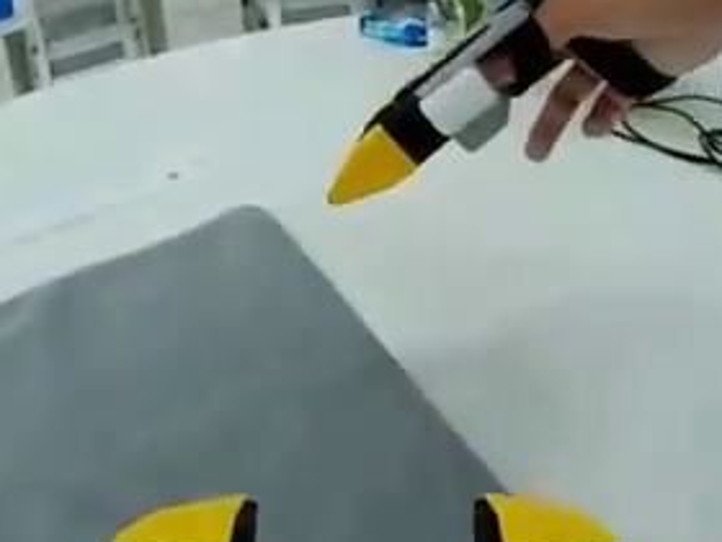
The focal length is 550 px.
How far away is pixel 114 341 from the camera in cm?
31.5

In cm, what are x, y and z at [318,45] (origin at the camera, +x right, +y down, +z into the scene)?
(-7.8, -39.5, 90.5)

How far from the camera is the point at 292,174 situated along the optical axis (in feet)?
1.60

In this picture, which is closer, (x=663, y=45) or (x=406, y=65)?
(x=663, y=45)

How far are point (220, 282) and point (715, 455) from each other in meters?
0.32

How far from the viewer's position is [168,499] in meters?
0.23

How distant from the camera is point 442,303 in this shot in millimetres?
336

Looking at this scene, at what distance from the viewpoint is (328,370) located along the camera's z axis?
0.29 meters

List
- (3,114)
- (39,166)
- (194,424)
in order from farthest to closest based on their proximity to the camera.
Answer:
(3,114)
(39,166)
(194,424)

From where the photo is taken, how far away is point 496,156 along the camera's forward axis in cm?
50.4

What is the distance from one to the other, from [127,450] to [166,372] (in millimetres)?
56

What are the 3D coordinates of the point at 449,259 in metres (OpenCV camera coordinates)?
(0.061, -0.008, 0.373)

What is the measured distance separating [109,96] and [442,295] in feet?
2.19

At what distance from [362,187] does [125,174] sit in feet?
1.18

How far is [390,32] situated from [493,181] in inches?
21.52

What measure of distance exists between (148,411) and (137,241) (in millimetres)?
182

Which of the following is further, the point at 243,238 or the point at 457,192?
the point at 457,192

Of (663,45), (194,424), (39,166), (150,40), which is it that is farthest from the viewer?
(150,40)

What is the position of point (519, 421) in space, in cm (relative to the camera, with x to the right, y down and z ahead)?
(7.9, 7.6, 26.0)

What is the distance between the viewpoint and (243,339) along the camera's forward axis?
0.31 metres

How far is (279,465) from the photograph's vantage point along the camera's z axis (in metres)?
0.24

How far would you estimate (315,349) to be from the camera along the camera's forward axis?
30.5 centimetres

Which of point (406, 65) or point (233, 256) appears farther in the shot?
point (406, 65)
